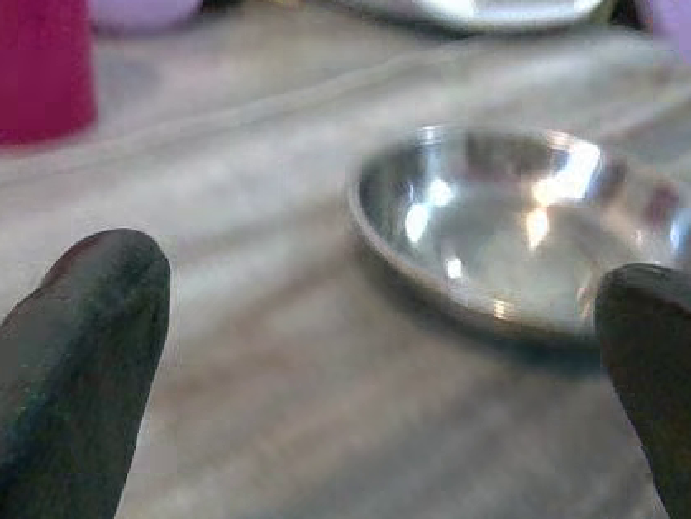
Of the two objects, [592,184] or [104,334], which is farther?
[592,184]

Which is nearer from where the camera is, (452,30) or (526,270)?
(526,270)

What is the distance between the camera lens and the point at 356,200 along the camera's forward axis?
0.872 feet

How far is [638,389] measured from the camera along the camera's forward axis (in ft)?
0.299

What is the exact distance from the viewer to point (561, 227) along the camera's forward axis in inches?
11.89

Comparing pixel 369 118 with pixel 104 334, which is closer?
pixel 104 334

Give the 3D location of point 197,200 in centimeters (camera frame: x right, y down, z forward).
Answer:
(-7.1, -2.8, 31.9)

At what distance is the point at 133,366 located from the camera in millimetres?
84

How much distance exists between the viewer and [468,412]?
221mm

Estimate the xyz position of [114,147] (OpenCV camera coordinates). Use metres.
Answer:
(-0.126, -0.061, 0.361)

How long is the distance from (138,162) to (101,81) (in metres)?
0.123

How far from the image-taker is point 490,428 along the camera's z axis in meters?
0.216

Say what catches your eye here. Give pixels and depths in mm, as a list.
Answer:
- steel dish (534, 227): 302 mm

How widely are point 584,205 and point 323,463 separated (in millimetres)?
182

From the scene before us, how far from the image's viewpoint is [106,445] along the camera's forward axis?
0.076 m

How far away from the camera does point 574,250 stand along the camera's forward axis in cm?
29.1

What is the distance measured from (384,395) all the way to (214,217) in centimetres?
13.0

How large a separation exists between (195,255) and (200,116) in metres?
0.147
